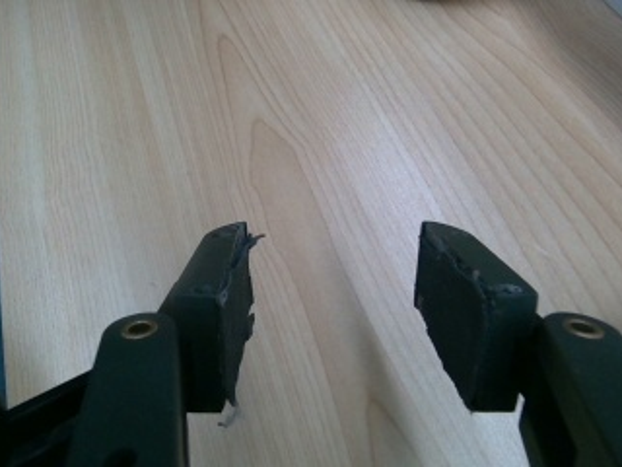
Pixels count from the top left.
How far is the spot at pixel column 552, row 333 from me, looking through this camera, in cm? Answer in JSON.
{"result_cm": 6.8}
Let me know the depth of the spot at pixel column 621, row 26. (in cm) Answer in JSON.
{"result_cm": 19.7}
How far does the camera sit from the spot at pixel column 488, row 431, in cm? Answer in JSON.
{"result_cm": 13.8}
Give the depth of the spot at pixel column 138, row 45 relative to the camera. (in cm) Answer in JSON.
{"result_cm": 22.0}
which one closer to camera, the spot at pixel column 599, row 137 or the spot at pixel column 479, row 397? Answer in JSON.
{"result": "spot at pixel column 479, row 397"}
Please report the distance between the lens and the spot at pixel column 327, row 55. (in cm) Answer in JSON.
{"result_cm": 20.6}
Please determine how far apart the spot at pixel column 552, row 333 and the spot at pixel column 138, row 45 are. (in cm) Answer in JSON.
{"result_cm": 23.1}
